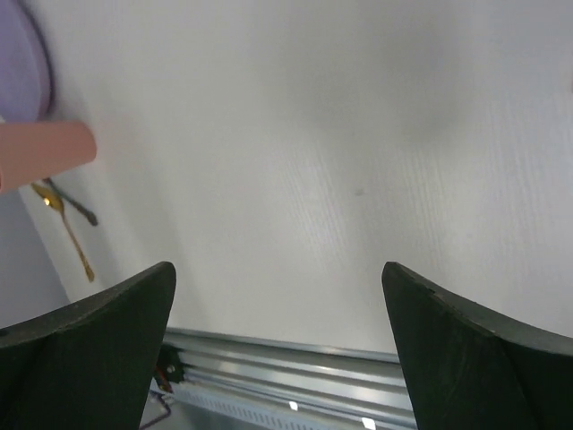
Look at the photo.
How far ahead of the fingertips, in the direction they point, is the pink cup @ (37, 150) (cm)? Roughly is fine.
Answer:
Along the tool axis, the pink cup @ (37, 150) sits beyond the tool tip by 27 centimeters.
Determine if the pink cup @ (37, 150) is positioned left of the end effector. True or false?
Answer:
true
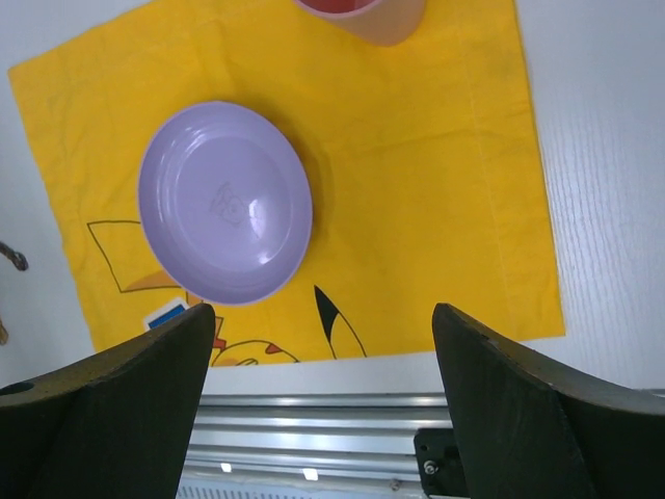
How far ahead of the fingertips, in the direction they point, is the plate @ (224, 197) (cm)? Roughly is fine.
Answer:
Along the tool axis, the plate @ (224, 197) sits beyond the tool tip by 23 centimeters.
Determine if the pink cup @ (384, 23) is positioned left of the end effector. True or false?
Answer:
false
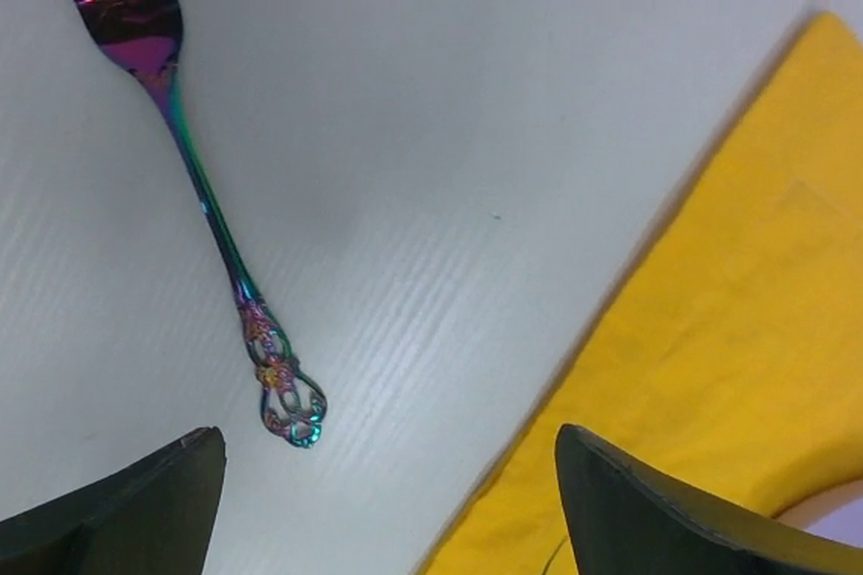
How far ahead of the fingertips, in the direction they point, is the spoon @ (137, 34) (cm)? Roughly is fine.
Answer:
Along the tool axis, the spoon @ (137, 34) sits beyond the tool tip by 10 centimeters.
Determine if the spoon @ (137, 34) is positioned left of the end effector. True or false?
Answer:
true
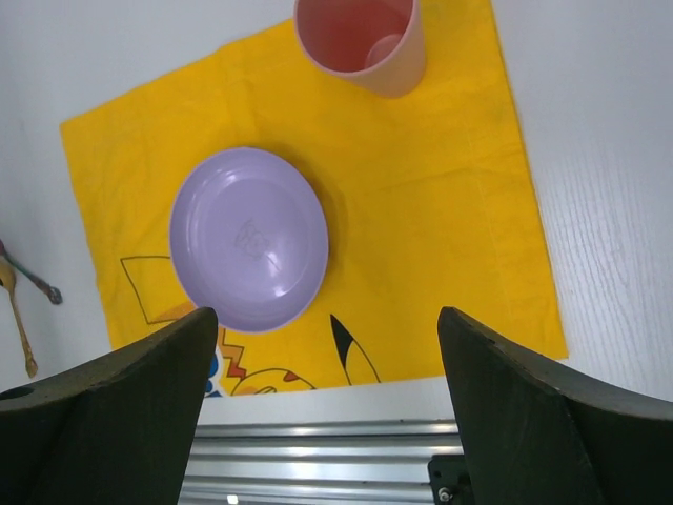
How far ahead of the fingertips, in the direction they point, is the plate @ (248, 225) (cm)? Roughly is fine.
Answer:
Along the tool axis, the plate @ (248, 225) sits beyond the tool tip by 24 centimeters.
Determine if the plate @ (248, 225) is positioned left of the end effector. True or false?
Answer:
true
